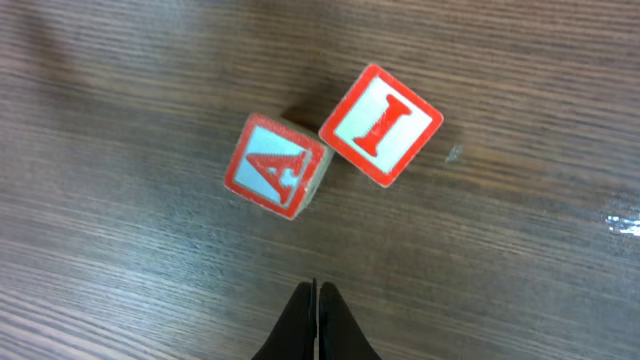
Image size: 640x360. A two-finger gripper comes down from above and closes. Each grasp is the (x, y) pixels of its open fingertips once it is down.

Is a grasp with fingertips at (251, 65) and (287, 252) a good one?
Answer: Yes

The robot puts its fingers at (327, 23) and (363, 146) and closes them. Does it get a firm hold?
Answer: No

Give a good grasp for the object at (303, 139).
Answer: [[311, 85], [353, 203]]

